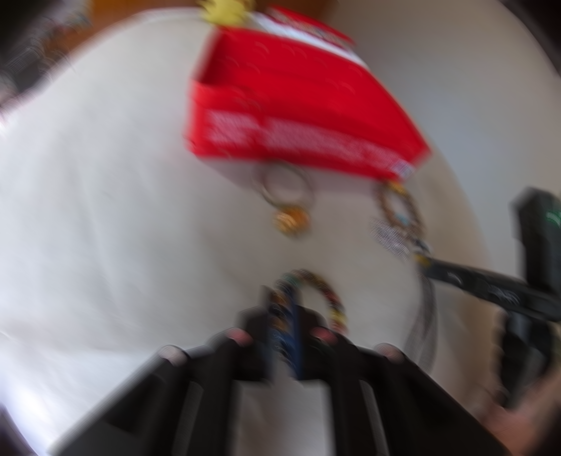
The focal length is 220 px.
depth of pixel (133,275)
Pixel (133,275) is at a depth of 4.3 inches.
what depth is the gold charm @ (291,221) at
The gold charm @ (291,221) appears at a camera distance of 6.2 inches.
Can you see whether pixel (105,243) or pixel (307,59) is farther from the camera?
Given pixel (105,243) and pixel (307,59), the farther one from the lens is pixel (307,59).
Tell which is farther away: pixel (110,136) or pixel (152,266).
Between pixel (110,136) and pixel (152,266), the one lying at greater depth is pixel (110,136).
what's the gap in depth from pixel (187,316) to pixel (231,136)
The depth of pixel (231,136) minus the depth of pixel (187,316) comes out to 1.4 inches.
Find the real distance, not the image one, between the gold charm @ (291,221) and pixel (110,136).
A string stretched from the gold charm @ (291,221) to pixel (110,136) would measure 7.6 inches.
